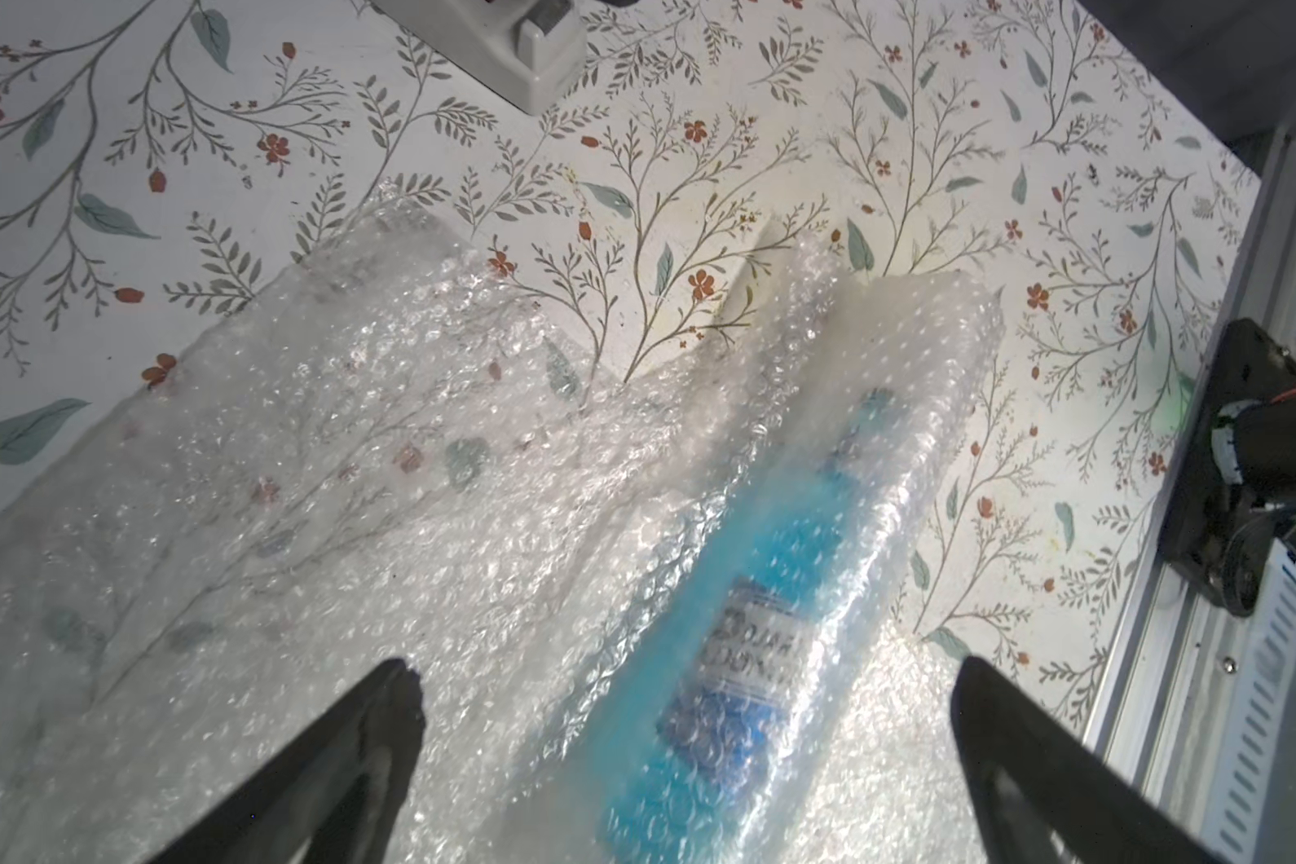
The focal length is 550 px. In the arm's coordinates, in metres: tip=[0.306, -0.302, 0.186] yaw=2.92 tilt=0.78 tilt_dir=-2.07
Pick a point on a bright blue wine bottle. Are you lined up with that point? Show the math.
Bright blue wine bottle: at (742, 621)
Where the gripper would land if lowered straight down: (587, 594)
Gap right in the picture ≈ 0.057 m
Gap up in the picture ≈ -0.008 m
Picture right, in the arm's axes = (cos(yaw), sin(yaw)) = (cos(2.92), sin(2.92)) = (-0.976, 0.220)
Picture up, in the arm's axes = (-sin(yaw), cos(yaw)) = (-0.220, -0.976)
Move = gap right * picture right + gap up * picture up = 0.057 * (-0.976, 0.220) + (-0.008) * (-0.220, -0.976) = (-0.054, 0.020) m
Target = tip + move = (0.306, -0.302) + (-0.054, 0.020) = (0.252, -0.282) m
Length of the move = sqrt((-0.054)^2 + 0.020^2) = 0.058 m
Lined up (within 0.02 m)? 0.058 >= 0.02, so no
